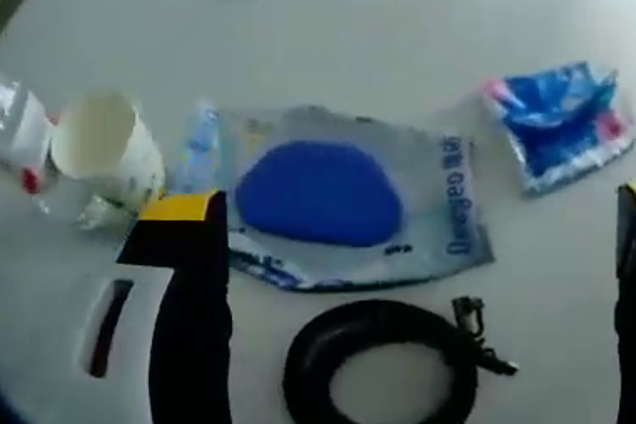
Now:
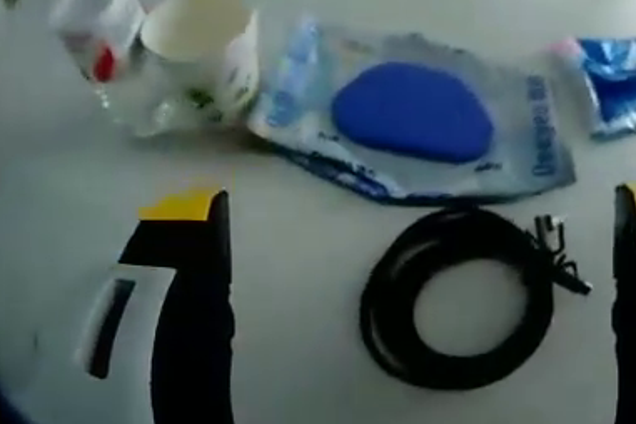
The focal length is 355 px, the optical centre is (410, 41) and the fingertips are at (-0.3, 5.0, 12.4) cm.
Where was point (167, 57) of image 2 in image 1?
[72, 175]
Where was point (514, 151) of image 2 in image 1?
[427, 227]
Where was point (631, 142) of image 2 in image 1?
[571, 192]
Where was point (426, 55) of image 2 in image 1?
[328, 129]
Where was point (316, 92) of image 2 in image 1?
[221, 182]
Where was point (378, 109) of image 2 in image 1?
[280, 196]
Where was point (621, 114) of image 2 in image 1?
[558, 163]
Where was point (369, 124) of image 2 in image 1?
[273, 213]
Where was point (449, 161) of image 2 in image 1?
[356, 245]
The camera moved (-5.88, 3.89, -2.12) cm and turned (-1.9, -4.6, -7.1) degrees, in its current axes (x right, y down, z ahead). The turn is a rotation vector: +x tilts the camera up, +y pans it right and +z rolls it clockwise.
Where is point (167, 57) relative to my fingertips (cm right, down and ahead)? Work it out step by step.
Same point in image 1: (72, 175)
Lens distortion: too large to triangulate
Estimated depth ≈ 15.8 cm
Right of the camera ≈ -13.0 cm
Down from the camera ≈ 0.9 cm
From the fingertips = (right, down, depth) - fingertips = (-13.0, 0.9, 15.8) - (-0.3, 5.0, 12.4) = (-12.7, -4.1, 3.4) cm
Between the fingers? no
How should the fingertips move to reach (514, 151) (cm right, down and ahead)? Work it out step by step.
Same point in image 1: (427, 227)
Lens distortion: too large to triangulate
Estimated depth ≈ 23.0 cm
Right of the camera ≈ 7.3 cm
Down from the camera ≈ 7.6 cm
From the fingertips = (right, down, depth) - fingertips = (7.3, 7.6, 23.0) - (-0.3, 5.0, 12.4) = (7.6, 2.6, 10.6) cm
Between the fingers? no
